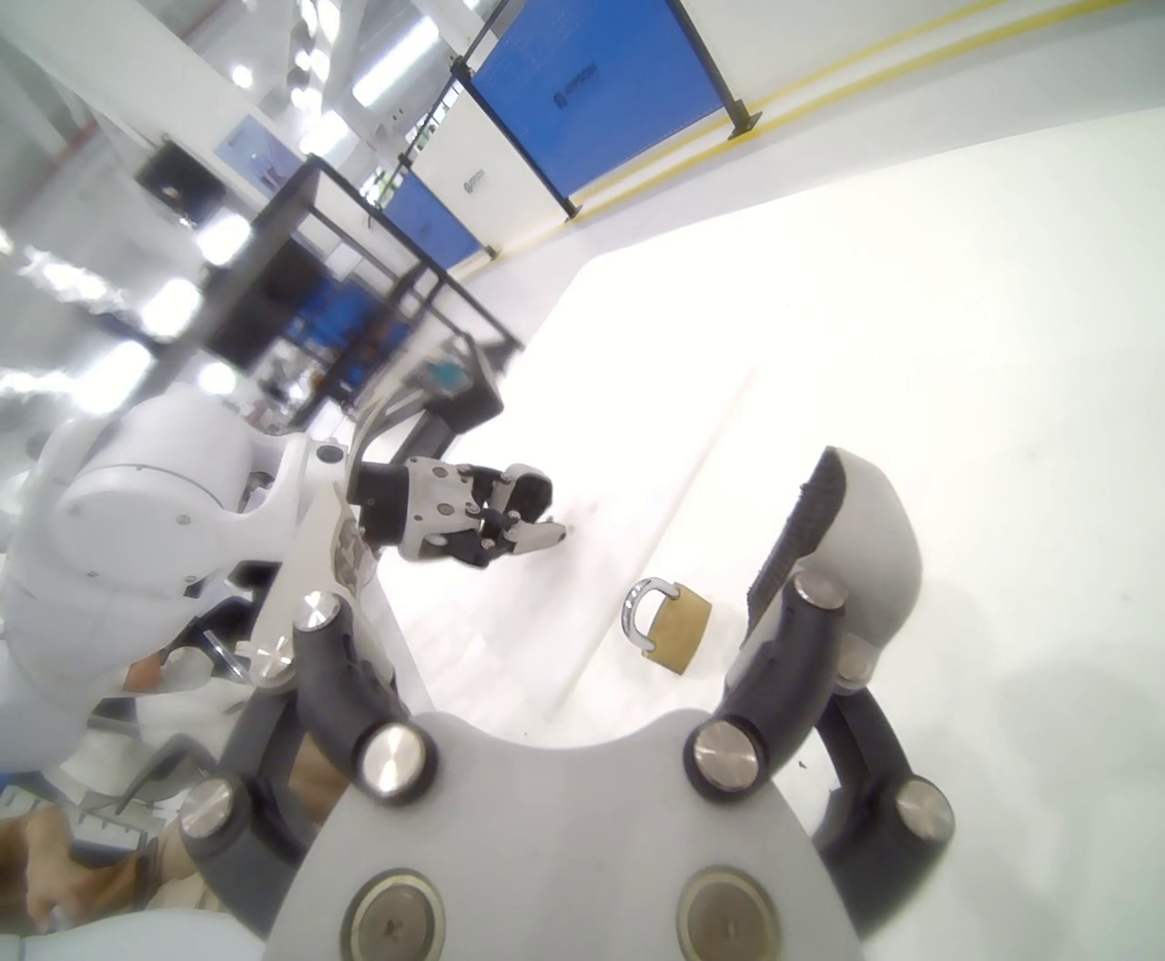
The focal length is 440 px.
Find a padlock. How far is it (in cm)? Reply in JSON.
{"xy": [669, 622], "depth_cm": 24.3}
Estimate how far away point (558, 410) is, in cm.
51.4
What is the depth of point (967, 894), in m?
0.13
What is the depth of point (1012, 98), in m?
1.05
